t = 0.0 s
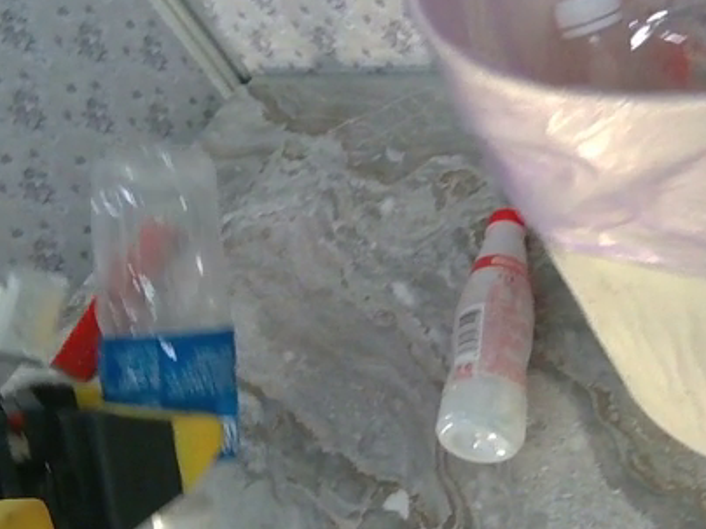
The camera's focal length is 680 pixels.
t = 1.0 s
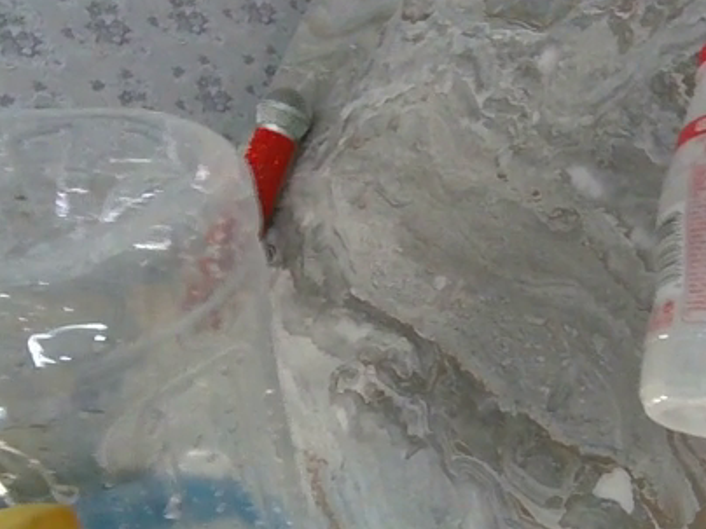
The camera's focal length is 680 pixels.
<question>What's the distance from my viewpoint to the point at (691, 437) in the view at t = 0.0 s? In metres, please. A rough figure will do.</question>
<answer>Approximately 0.37 m.</answer>
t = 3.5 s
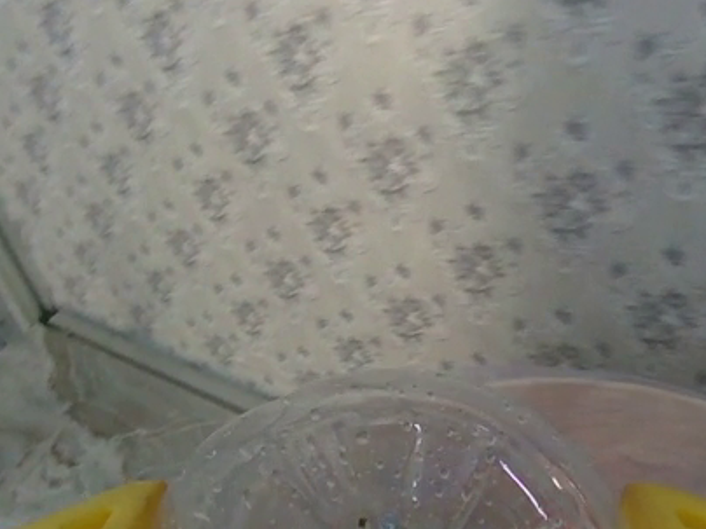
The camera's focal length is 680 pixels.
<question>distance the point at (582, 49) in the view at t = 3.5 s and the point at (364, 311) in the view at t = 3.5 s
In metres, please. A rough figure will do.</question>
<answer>The distance is about 0.27 m.</answer>
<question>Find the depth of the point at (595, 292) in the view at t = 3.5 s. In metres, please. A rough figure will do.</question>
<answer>The depth is 0.40 m.</answer>
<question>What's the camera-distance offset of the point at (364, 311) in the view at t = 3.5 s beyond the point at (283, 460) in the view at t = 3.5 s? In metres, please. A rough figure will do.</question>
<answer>Depth difference is 0.44 m.</answer>
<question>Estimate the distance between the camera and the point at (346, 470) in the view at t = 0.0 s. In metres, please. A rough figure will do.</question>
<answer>Its depth is about 0.50 m.</answer>
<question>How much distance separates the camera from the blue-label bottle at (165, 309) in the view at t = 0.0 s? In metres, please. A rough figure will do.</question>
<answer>0.35 m, roughly.</answer>
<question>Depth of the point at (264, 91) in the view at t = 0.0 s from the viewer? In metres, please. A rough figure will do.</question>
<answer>Roughly 0.90 m.</answer>
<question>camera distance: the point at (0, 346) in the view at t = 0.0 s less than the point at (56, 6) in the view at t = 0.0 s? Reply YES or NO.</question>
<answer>YES</answer>
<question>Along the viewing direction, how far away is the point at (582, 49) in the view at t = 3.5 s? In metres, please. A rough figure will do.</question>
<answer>The point at (582, 49) in the view at t = 3.5 s sits about 0.32 m away.</answer>
